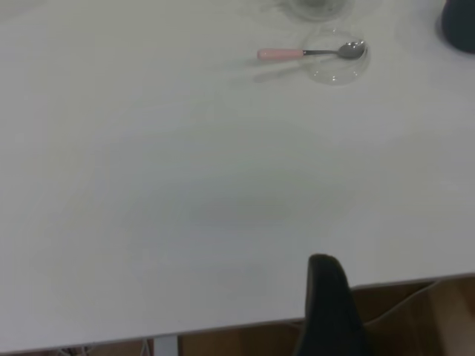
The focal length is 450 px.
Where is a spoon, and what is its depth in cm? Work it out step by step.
Pixel: (352, 50)
Edges: (259, 58), (365, 49)
Span in pixels = √((365 - 259)² + (58 - 49)²) = 106 px
True span ≈ 13.4 cm
Depth = focal length × true span / span in pixels = 450 × 13.4 / 106 = 56.9 cm
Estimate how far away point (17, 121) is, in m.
0.560
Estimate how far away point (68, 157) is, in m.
0.537
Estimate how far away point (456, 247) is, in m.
0.478
